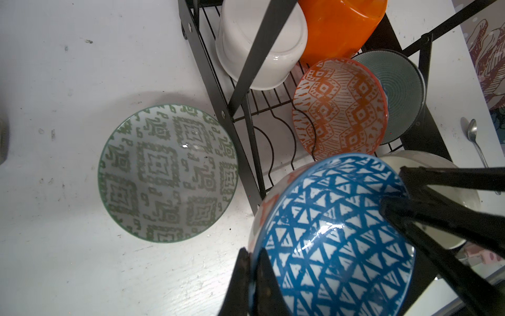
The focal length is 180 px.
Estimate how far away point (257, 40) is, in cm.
9.4
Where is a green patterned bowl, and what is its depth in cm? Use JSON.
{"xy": [168, 174], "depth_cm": 20.3}
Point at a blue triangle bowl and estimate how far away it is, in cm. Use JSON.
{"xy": [336, 240], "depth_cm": 14.3}
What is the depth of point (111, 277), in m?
0.182
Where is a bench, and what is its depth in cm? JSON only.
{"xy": [54, 246], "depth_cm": 17.4}
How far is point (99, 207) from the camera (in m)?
0.189
